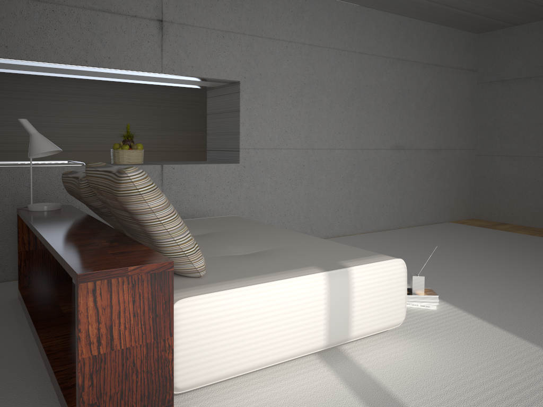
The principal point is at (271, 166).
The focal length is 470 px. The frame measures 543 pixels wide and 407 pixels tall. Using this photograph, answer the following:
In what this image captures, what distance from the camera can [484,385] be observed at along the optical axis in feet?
7.91

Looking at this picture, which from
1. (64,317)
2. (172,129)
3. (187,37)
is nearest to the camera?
(64,317)

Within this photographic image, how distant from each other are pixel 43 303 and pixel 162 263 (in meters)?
1.85

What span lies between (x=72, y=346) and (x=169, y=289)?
1.03 m

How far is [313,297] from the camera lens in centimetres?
254

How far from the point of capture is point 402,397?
7.50 feet

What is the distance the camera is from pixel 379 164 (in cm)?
673

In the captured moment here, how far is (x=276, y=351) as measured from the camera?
2422 mm

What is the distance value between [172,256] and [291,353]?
815 millimetres

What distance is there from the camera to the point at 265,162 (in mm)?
5636

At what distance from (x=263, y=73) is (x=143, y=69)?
4.74ft

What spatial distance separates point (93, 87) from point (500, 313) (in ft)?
24.3

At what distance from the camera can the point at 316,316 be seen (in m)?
2.56

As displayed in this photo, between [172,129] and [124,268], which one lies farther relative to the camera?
[172,129]

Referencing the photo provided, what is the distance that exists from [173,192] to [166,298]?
3027 millimetres

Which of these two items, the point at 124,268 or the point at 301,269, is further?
the point at 301,269

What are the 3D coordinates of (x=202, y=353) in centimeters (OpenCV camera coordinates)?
(-32, 88, 218)

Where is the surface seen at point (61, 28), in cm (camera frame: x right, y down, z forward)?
(-194, -127, 432)

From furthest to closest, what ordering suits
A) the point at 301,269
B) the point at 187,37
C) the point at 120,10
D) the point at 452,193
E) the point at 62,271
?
the point at 452,193 > the point at 187,37 > the point at 120,10 > the point at 62,271 > the point at 301,269

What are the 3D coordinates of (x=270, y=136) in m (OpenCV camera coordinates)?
(-0.02, -0.36, 5.66)

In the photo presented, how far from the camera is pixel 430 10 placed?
6.61m

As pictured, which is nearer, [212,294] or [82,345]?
[82,345]

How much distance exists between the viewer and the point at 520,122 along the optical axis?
7.35 meters
